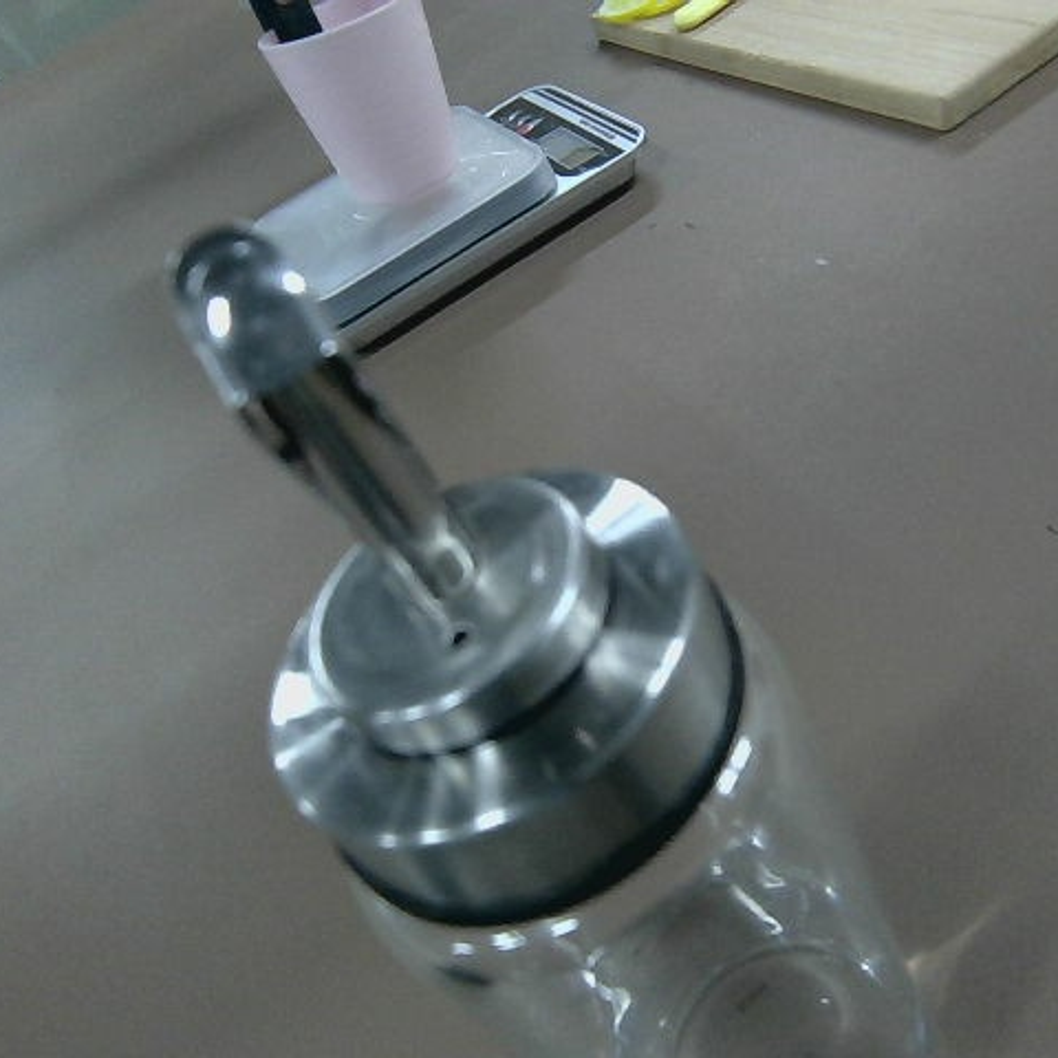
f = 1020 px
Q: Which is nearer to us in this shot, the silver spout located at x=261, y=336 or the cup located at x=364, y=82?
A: the silver spout
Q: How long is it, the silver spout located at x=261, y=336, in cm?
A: roughly 4.0 cm
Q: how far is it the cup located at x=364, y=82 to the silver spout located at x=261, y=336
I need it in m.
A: roughly 0.402 m
